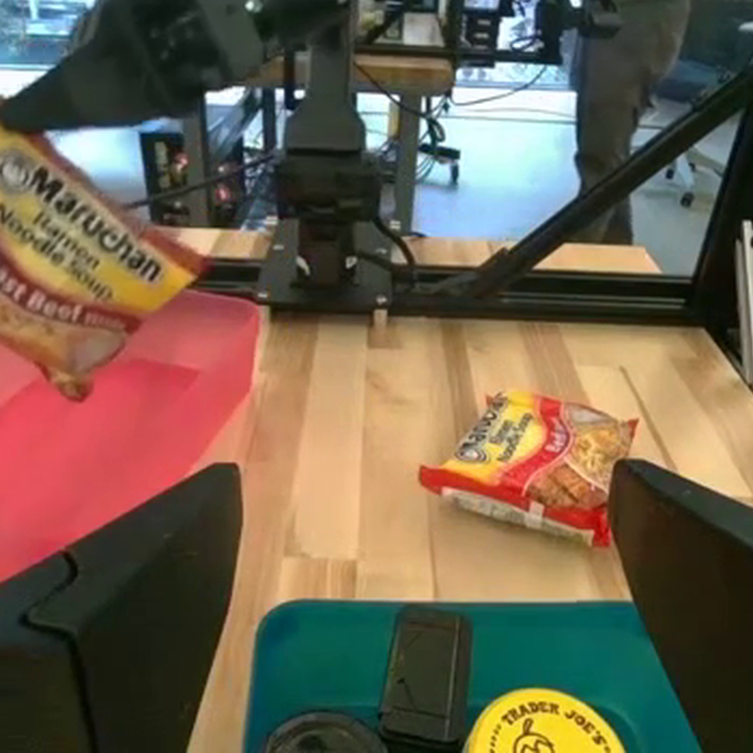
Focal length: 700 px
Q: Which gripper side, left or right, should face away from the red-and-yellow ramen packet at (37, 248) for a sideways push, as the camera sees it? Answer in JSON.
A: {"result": "right"}
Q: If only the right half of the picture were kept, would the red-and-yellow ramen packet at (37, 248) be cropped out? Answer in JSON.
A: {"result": "yes"}
